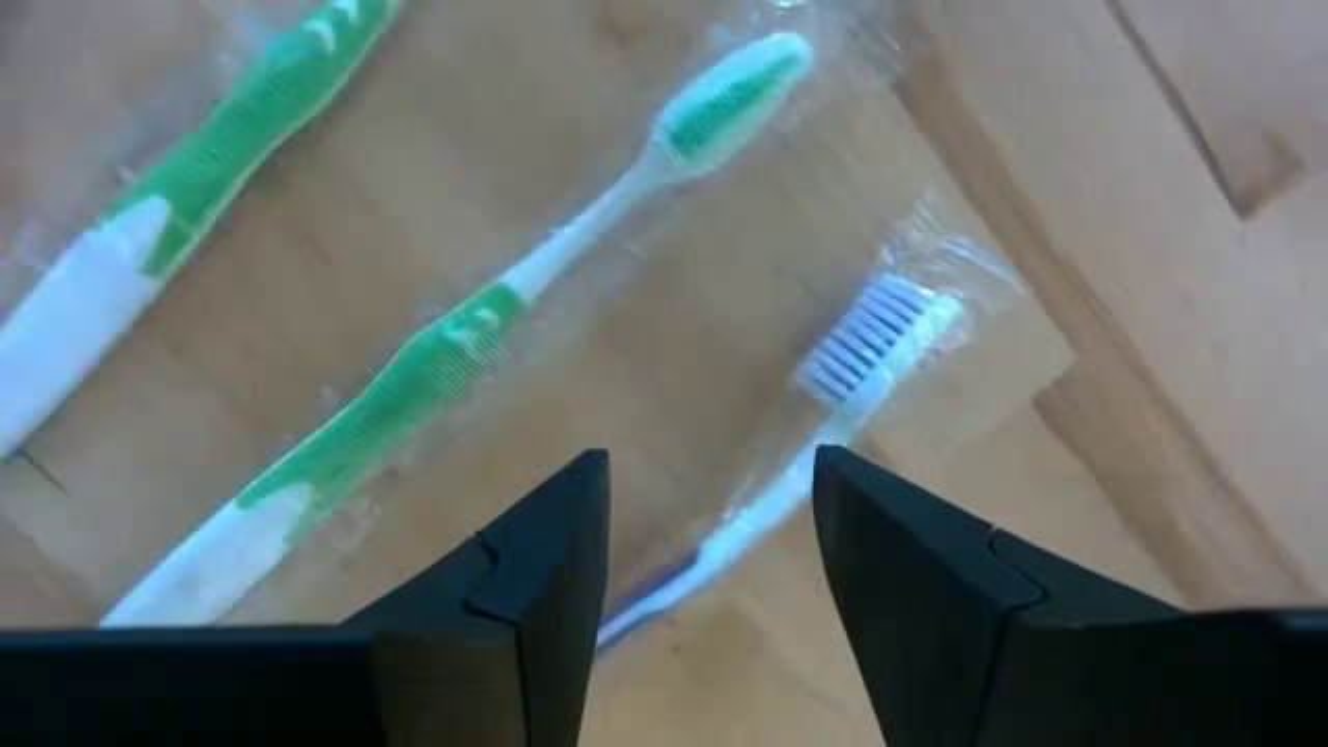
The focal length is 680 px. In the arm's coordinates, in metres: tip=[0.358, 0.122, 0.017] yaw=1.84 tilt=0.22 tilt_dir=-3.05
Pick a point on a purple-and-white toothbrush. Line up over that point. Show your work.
Purple-and-white toothbrush: pixel (833, 405)
Spot straight below the gripper: (708, 441)
Gap right in the picture ≈ 0.026 m
Gap up in the picture ≈ 0.006 m
Picture right, in the arm's axes = (cos(yaw), sin(yaw)) = (cos(1.84), sin(1.84)) = (-0.266, 0.964)
Picture up, in the arm's axes = (-sin(yaw), cos(yaw)) = (-0.964, -0.266)
Move = gap right · picture right + gap up · picture up = 0.026 · (-0.266, 0.964) + 0.006 · (-0.964, -0.266) = (-0.013, 0.023) m
Goal = tip + move = (0.358, 0.122) + (-0.013, 0.023) = (0.345, 0.145) m
Length of the move = √((-0.013)² + 0.023²) = 0.026 m
Lined up before the move (within 0.02 m)? 0.026 ≥ 0.02, so no
